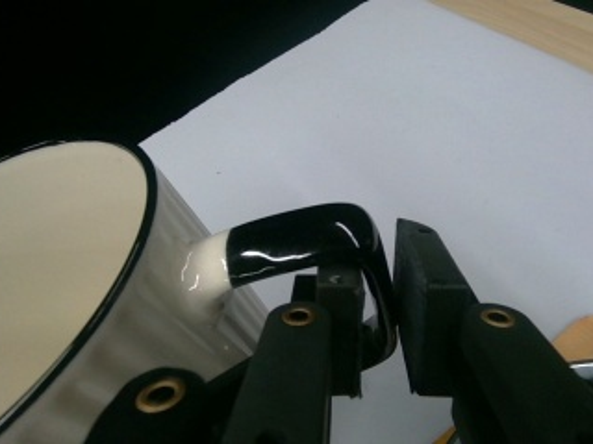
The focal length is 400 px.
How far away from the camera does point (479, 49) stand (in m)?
0.30

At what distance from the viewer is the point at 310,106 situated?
310 mm

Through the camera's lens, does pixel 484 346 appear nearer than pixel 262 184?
Yes

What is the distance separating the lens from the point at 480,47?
29.8 centimetres

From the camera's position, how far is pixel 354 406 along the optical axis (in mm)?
182

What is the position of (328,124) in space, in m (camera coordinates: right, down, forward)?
(0.024, -0.071, 0.292)

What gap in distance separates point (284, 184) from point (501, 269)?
0.14 metres

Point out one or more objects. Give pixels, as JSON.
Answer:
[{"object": "cream mug", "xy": [54, 278]}]

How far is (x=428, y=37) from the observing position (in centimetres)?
32.2

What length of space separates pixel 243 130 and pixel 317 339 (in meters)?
0.27

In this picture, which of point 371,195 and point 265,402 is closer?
point 265,402

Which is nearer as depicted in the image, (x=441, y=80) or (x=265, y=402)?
(x=265, y=402)

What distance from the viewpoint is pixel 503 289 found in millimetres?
192

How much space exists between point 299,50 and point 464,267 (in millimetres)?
247

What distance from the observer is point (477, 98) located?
26.9cm

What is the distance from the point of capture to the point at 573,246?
0.636 feet

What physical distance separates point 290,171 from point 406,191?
0.08 meters

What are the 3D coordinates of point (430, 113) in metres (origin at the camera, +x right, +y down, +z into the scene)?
(0.094, -0.076, 0.272)
